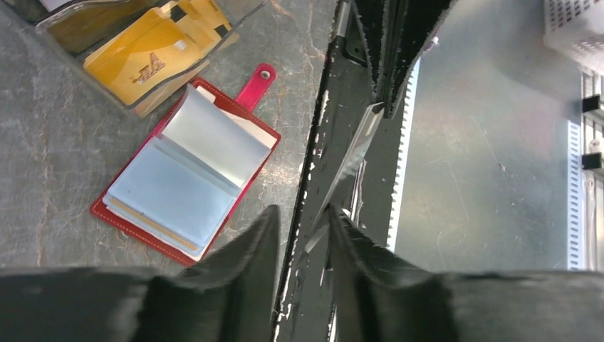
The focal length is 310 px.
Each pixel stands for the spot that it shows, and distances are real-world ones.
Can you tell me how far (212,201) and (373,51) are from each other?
21.3cm

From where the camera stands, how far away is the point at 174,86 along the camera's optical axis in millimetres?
277

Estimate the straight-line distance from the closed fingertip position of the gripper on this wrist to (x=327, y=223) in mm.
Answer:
200

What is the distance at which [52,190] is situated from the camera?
0.25 m

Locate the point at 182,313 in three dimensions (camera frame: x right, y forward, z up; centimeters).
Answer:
(-1.5, 3.8, -1.7)

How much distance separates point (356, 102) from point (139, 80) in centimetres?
23.6

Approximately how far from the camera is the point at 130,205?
260 mm

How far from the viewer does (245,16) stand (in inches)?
13.36

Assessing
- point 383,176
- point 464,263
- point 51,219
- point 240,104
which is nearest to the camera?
point 51,219

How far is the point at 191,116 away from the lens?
28.8 cm

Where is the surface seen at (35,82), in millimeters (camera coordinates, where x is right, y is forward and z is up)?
(-230, 258, 76)

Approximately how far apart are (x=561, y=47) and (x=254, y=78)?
1.885 feet

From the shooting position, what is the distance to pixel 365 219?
359mm

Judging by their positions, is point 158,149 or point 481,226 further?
point 481,226

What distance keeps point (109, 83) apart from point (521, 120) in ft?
1.87

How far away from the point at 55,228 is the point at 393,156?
351 millimetres

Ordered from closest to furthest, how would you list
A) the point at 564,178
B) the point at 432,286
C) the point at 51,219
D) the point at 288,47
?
the point at 432,286
the point at 51,219
the point at 288,47
the point at 564,178

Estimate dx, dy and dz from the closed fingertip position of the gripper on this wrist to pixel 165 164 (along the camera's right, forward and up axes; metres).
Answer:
(-0.125, 0.127, 0.026)

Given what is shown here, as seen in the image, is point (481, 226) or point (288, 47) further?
point (481, 226)

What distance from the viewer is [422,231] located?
0.39 m

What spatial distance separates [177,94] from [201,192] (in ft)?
0.34

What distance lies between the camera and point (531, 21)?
54.9 centimetres

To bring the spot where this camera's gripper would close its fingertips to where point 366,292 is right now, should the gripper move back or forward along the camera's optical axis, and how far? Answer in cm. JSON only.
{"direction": "back", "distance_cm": 10.3}

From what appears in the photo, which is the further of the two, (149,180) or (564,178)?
(564,178)

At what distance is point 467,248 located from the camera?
0.41 meters

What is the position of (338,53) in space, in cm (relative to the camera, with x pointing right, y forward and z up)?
(3.9, 38.1, 14.7)

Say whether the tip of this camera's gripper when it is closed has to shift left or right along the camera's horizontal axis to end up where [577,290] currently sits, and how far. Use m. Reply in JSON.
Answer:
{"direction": "right", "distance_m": 0.030}
